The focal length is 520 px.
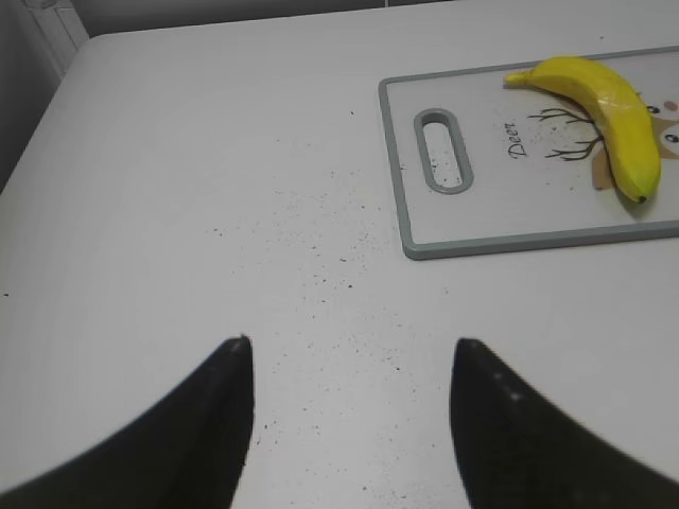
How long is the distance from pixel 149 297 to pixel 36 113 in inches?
14.87

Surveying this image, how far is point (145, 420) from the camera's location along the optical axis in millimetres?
82

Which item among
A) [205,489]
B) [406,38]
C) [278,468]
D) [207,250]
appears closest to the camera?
[205,489]

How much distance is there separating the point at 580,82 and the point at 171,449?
482 mm

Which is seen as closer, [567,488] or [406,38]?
[567,488]

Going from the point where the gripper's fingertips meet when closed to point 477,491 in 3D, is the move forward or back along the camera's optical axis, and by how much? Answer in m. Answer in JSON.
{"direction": "back", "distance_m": 0.019}

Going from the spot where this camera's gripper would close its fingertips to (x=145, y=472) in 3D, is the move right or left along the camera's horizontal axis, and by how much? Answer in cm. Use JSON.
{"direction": "left", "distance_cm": 2.8}

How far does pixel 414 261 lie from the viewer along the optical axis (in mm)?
402

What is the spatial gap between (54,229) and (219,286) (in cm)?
16.8

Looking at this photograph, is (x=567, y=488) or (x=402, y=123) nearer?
(x=567, y=488)

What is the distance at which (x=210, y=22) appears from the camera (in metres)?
0.674

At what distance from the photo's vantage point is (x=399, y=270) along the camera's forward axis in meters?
0.397

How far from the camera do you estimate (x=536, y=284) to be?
37.9 centimetres

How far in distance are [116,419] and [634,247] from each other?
386mm

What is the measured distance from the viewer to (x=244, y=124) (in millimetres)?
519

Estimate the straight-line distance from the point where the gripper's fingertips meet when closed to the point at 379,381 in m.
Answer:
0.234

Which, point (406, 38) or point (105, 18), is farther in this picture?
point (105, 18)

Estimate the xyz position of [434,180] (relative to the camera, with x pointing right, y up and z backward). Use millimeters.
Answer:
(78, 49, -439)

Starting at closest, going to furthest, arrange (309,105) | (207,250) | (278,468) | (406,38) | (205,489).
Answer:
(205,489)
(278,468)
(207,250)
(309,105)
(406,38)

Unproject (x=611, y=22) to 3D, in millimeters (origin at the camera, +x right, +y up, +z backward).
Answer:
(291, 234, -568)

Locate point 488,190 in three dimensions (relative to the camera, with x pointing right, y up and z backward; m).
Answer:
(0.120, 0.040, -0.429)

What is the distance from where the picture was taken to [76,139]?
1.728ft

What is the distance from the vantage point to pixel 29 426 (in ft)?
1.134

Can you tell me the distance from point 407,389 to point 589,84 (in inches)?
12.23

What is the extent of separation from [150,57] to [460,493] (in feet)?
1.810

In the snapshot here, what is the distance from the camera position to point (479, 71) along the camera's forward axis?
1.719 feet

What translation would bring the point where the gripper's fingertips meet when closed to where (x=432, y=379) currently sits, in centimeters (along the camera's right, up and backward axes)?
(5.7, -6.0, -22.2)
